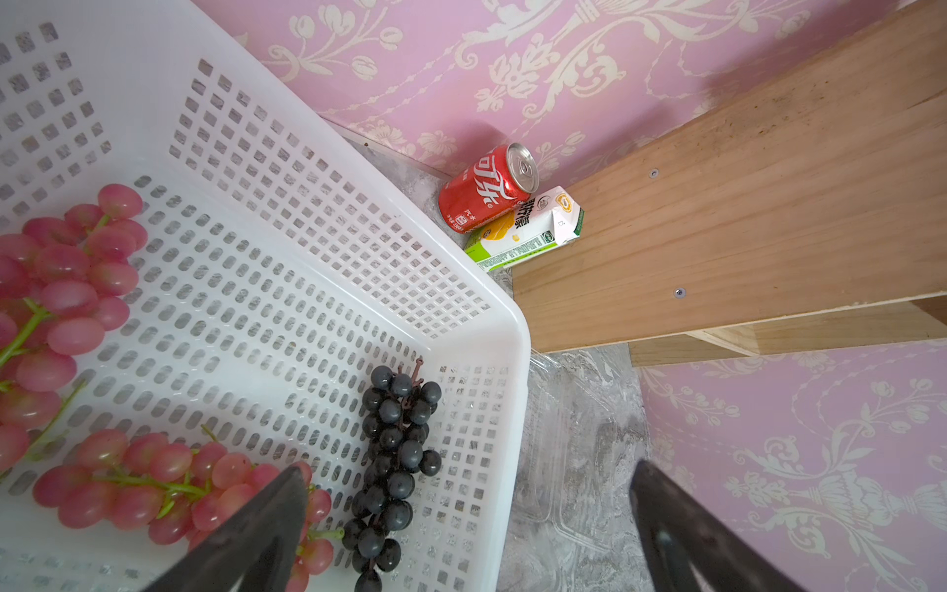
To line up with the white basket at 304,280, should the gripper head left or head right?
Left
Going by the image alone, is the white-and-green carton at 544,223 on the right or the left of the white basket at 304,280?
Right
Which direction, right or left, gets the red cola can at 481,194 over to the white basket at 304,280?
Left
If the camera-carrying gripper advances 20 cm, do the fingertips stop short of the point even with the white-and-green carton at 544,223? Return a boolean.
True
